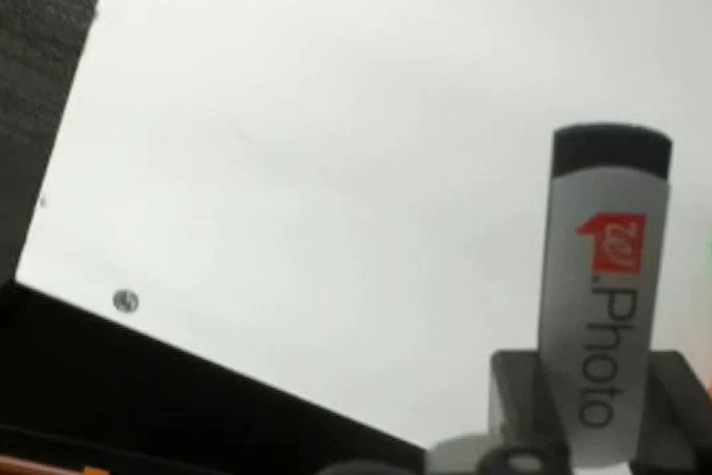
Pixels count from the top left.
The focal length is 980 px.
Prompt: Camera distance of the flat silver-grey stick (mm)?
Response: Approx. 159 millimetres

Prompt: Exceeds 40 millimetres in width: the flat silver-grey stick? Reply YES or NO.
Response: NO

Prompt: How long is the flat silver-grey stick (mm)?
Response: Approx. 56 millimetres

